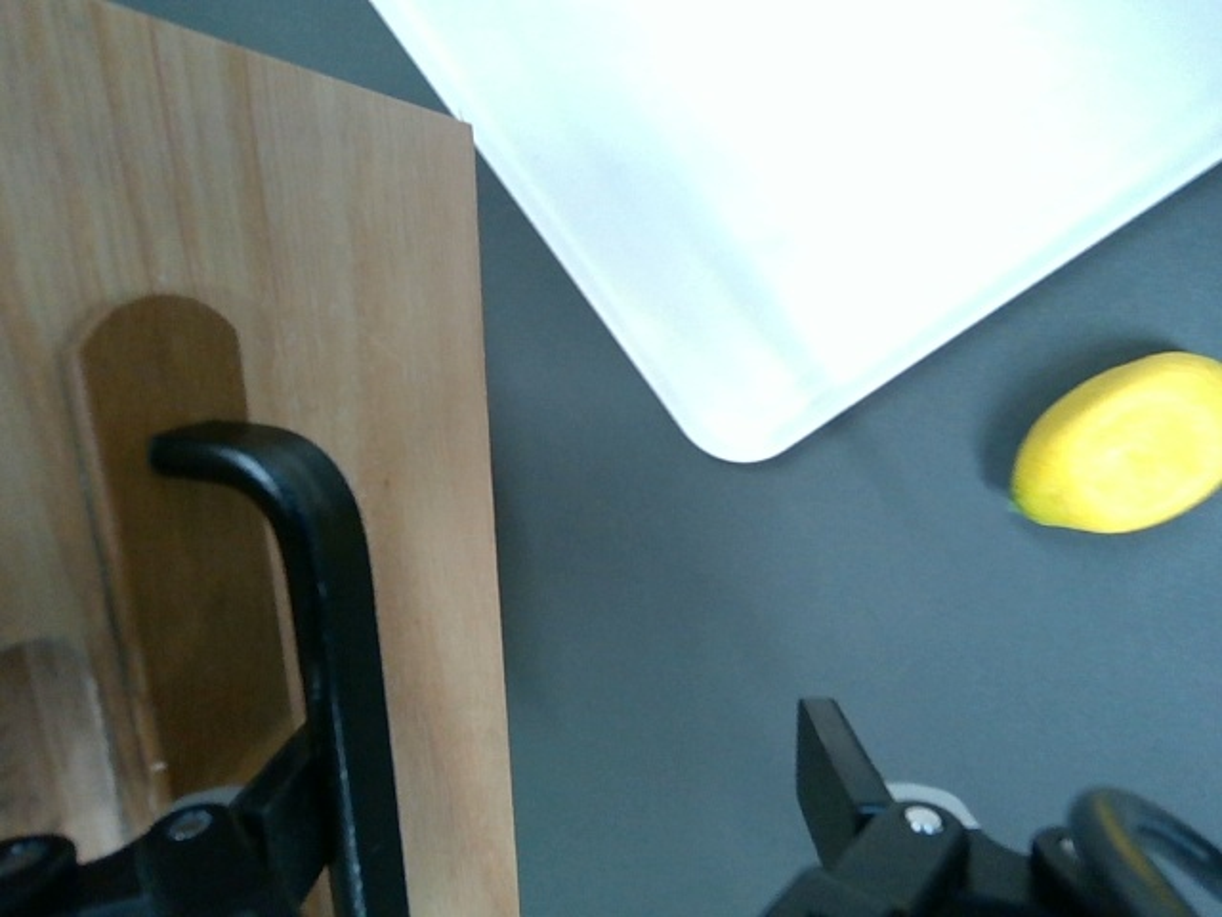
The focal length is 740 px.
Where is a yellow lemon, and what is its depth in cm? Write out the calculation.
Pixel: (1121, 457)
Endpoints: (1116, 367), (1116, 532)
Apparent size = 532 − 367 = 165 px
Real size ≈ 6.2 cm
Distance from the camera = focal length × real size ÷ apparent size = 740 × 6.2 ÷ 165 = 27.8 cm
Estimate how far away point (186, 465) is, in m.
0.117
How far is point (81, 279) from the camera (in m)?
0.109
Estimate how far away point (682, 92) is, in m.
0.329
